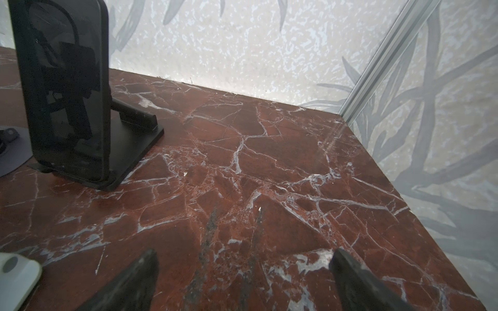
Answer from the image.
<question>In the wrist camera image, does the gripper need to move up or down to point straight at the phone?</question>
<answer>Up.</answer>
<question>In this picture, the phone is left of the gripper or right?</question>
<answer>Left.</answer>
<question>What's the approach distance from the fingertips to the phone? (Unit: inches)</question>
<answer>3.7 in.</answer>
